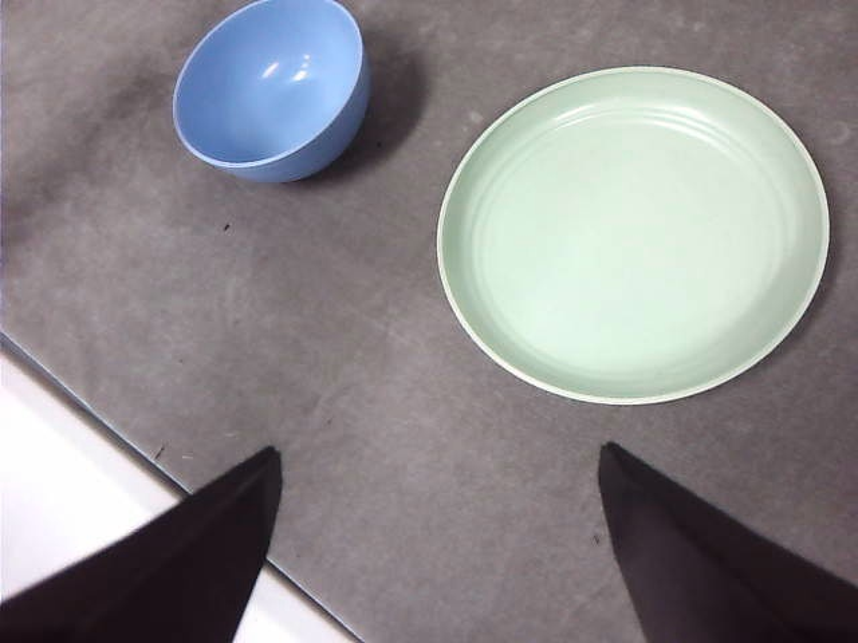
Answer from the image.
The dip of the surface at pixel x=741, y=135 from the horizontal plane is 45°.
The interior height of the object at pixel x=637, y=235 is 2.4 centimetres.
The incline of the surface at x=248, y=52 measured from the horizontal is 62°.
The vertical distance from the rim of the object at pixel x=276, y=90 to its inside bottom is 4.9 centimetres.
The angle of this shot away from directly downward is 25°.
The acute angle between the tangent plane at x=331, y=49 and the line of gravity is 32°.
